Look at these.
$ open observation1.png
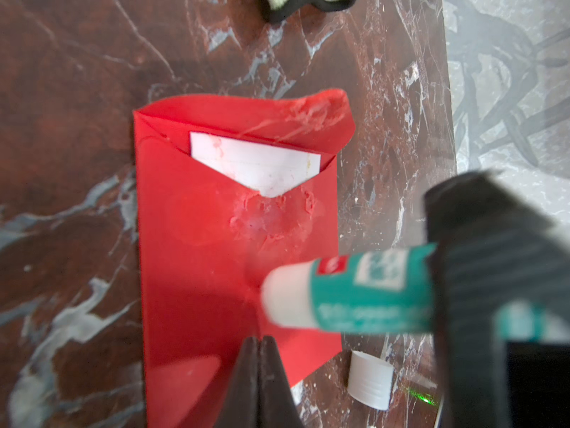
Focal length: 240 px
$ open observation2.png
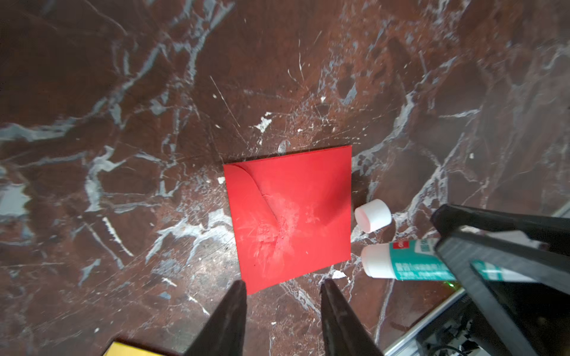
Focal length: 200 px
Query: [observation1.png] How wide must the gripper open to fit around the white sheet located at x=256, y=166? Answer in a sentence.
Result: I'd put it at 0.7 inches.
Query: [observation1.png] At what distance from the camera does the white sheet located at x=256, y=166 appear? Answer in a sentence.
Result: The depth is 4.0 inches.
